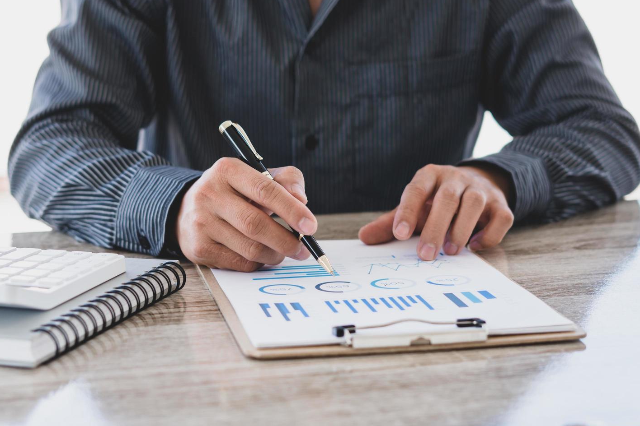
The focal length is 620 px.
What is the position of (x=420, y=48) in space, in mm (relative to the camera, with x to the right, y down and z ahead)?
(210, -345, 1287)

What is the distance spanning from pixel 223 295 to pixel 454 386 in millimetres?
287

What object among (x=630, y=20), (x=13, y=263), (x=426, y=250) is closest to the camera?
(x=13, y=263)

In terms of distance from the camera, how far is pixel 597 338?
57cm

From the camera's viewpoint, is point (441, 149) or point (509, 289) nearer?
point (509, 289)

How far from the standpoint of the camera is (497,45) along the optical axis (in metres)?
1.32

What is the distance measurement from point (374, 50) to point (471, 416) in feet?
3.17

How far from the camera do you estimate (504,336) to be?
56cm

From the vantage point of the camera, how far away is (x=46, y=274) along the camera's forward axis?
59cm

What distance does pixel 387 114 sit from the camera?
130 cm

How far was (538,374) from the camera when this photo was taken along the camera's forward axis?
1.63 feet

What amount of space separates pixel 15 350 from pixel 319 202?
88cm

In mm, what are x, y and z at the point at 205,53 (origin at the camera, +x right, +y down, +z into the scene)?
(-233, -326, 1254)

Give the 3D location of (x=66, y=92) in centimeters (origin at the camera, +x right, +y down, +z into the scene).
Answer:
(-45, -21, 110)

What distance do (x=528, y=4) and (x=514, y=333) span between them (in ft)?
3.10

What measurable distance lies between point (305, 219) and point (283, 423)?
0.32 m

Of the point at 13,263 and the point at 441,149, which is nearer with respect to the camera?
the point at 13,263

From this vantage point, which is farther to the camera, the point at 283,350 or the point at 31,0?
the point at 31,0

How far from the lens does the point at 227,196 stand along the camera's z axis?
0.75 metres

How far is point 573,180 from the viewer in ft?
3.62

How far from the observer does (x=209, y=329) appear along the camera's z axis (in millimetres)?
583

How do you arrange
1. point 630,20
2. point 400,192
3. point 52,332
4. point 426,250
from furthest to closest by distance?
point 630,20
point 400,192
point 426,250
point 52,332

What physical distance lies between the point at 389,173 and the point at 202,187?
65 cm
